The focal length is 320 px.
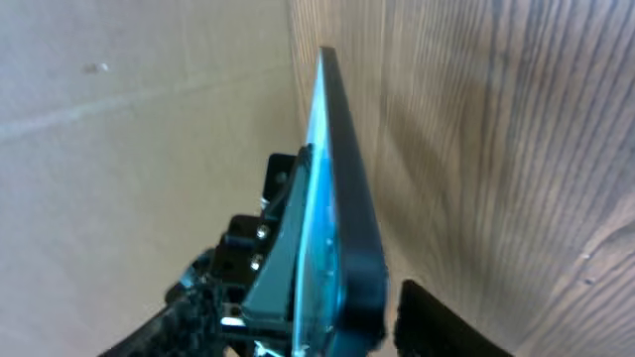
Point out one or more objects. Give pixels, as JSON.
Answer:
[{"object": "phone", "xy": [339, 198]}]

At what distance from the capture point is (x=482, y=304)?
344mm

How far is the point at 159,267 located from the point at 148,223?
8.2 cm

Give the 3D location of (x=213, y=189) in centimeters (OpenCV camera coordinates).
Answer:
(-14.7, 1.8, 46.8)

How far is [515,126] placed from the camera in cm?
24.2

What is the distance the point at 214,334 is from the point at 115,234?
0.395 metres

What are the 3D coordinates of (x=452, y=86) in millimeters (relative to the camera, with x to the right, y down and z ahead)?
(116, -76, 270)

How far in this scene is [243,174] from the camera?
19.26 inches

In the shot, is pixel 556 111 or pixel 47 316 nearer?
pixel 556 111

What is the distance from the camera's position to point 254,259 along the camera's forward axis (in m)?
0.155

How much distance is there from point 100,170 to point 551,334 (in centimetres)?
48.8

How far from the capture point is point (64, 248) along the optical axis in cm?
37.6

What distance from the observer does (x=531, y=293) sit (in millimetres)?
290

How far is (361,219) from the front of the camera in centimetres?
7.0

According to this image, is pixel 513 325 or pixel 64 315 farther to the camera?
pixel 64 315

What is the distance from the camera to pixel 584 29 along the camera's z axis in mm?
189

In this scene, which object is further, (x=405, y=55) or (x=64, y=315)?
(x=64, y=315)

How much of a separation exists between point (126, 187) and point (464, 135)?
1.241 feet
